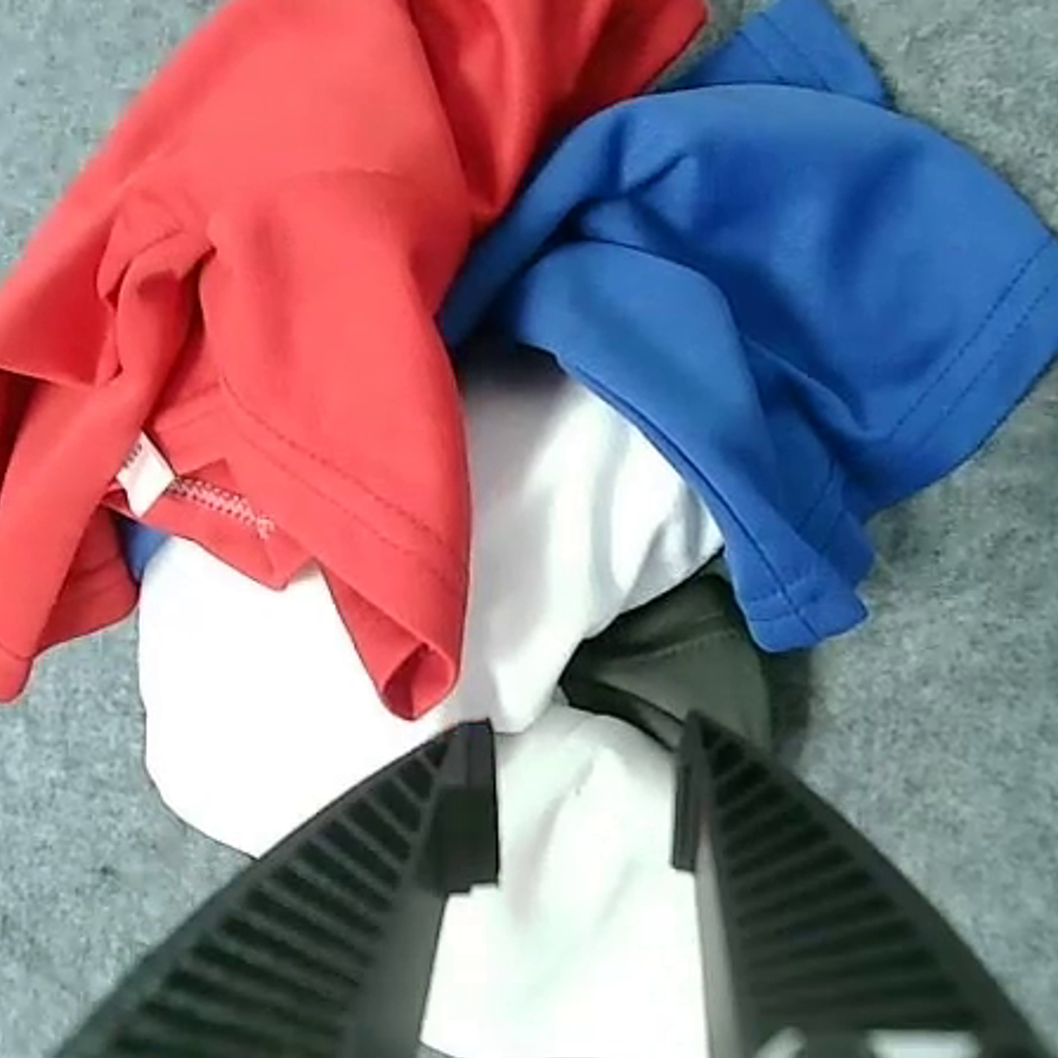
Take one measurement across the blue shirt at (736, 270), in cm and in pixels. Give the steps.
True size: about 11.5 cm
Edge pixels: (584, 125), (948, 472)
Size in the image = sqrt((948 - 584)^2 + (472 - 125)^2) = 503 px
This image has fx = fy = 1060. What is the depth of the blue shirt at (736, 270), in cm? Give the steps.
Depth = focal length * true size / size in the image = 1060 * 11.5 / 503 = 24.2 cm
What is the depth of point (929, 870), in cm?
24.9
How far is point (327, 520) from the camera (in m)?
0.199
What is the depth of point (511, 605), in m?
0.221
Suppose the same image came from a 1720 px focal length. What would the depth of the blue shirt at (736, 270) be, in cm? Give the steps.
Depth = focal length * true size / size in the image = 1720 * 11.5 / 503 = 39.3 cm
